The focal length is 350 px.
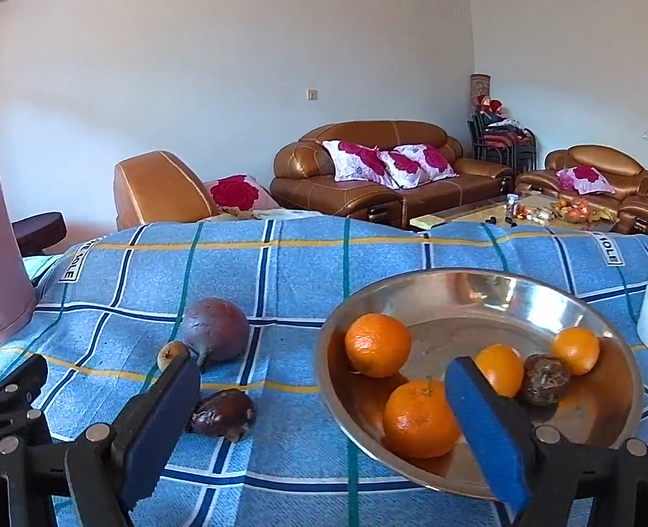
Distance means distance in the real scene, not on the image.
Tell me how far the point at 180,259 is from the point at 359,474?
0.27 m

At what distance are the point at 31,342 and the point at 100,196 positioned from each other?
2179mm

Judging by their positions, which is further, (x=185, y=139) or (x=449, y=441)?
(x=185, y=139)

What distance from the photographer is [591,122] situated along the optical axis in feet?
9.16

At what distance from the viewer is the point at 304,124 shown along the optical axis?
8.908ft

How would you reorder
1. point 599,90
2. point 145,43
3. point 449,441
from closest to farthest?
point 449,441 → point 145,43 → point 599,90

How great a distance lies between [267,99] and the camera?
2.47 metres

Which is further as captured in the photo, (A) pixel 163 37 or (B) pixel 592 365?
(A) pixel 163 37

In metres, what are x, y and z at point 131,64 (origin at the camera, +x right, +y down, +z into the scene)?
(-1.289, -1.339, 1.814)

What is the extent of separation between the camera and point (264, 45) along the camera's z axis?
2.31m

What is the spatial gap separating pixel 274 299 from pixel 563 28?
4.55m

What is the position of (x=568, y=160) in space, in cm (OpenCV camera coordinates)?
(255.1, -106.8, 288.3)

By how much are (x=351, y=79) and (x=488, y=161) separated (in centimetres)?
178.4

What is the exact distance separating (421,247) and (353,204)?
5.727ft

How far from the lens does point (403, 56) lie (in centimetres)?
307.7

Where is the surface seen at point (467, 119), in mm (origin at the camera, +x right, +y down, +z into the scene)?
(1792, -1792, 3856)

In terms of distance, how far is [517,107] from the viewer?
3.47 meters

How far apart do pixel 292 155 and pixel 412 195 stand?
3.030ft

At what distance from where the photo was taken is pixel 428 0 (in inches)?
119.32

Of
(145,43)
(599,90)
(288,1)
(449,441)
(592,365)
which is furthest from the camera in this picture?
(599,90)

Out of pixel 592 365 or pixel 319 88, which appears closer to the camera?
pixel 592 365

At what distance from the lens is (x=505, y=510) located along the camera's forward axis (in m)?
0.13

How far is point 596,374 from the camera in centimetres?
19.5
